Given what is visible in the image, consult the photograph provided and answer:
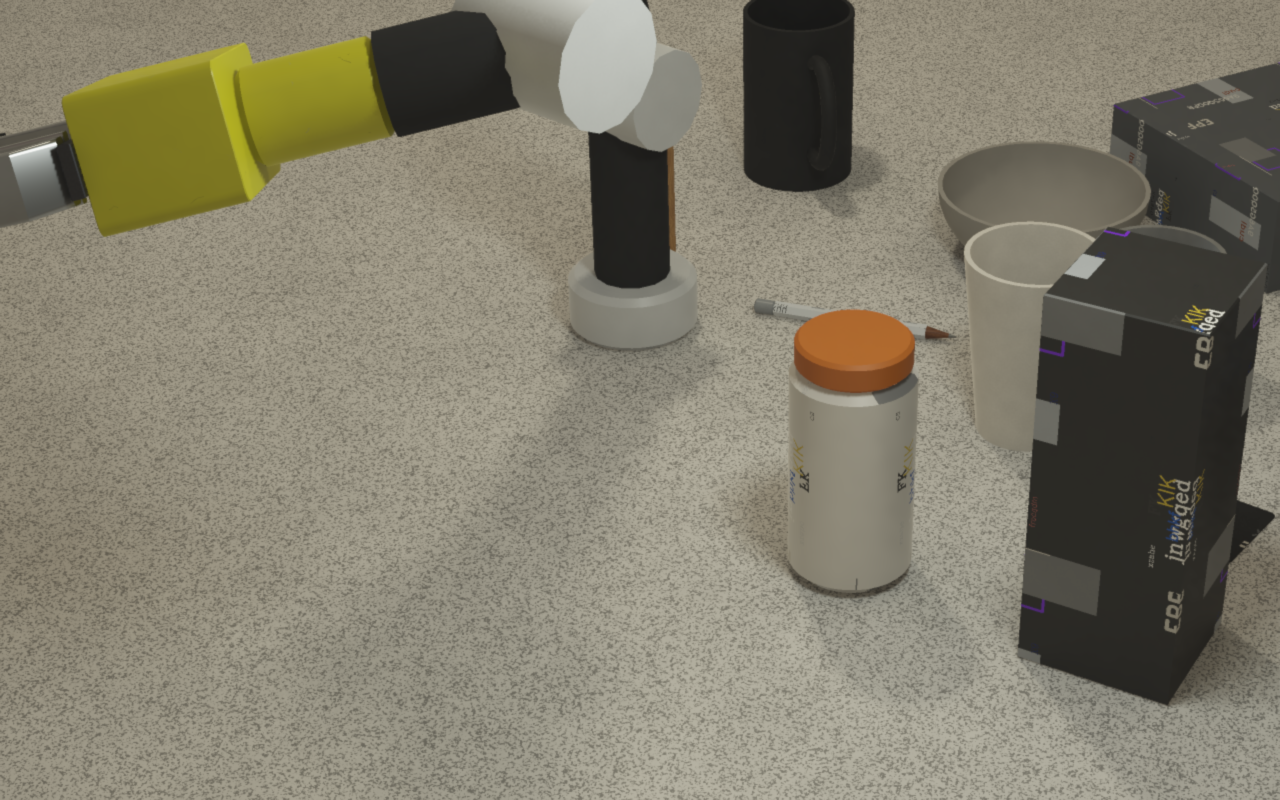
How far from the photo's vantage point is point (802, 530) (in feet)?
3.70

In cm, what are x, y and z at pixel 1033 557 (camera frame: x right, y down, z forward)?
(18.2, 7.3, 105.8)

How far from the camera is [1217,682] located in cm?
107.1

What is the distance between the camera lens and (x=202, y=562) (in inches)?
46.37

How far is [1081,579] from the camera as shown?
1.05 meters

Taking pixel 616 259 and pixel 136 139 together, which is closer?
pixel 136 139

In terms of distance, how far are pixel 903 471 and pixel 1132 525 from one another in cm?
12.8

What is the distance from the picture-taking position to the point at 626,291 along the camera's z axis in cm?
133.9

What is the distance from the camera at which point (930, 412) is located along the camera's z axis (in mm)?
1282

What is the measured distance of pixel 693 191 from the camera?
1.53 meters

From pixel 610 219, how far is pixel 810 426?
27.6 centimetres

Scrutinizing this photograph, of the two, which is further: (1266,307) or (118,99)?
(1266,307)

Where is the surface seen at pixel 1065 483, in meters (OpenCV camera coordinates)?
(0.191, 0.038, 1.029)

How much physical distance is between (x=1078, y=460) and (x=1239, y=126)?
0.50 m

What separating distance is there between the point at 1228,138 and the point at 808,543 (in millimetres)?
474

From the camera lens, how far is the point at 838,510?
1108mm

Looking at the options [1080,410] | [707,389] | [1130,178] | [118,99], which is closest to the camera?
[118,99]
